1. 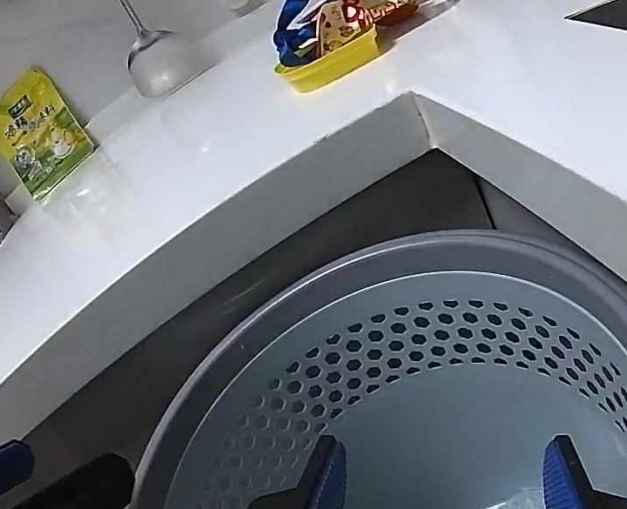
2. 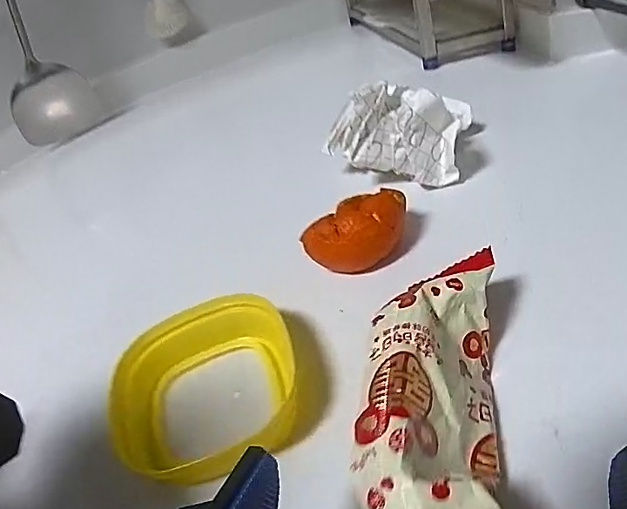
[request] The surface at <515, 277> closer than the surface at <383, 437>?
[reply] no
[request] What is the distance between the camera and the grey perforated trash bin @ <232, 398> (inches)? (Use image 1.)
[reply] Its depth is about 12 inches.
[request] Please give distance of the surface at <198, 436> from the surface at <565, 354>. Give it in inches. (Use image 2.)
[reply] The distance is about 5 inches.
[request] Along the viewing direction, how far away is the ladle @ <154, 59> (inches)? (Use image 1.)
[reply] Roughly 27 inches from the viewpoint.
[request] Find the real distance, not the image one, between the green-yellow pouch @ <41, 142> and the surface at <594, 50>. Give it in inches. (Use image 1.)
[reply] Around 30 inches, point to point.
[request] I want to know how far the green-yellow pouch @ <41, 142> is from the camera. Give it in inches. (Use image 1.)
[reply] I'd estimate 29 inches.
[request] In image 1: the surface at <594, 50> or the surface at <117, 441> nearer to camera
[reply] Should be the surface at <594, 50>.
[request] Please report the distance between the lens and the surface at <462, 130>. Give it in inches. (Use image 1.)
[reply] Roughly 9 inches from the viewpoint.
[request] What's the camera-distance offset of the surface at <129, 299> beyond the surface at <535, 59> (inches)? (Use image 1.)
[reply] About 2 inches.
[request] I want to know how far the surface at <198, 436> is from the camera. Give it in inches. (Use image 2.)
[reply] The depth is 7 inches.
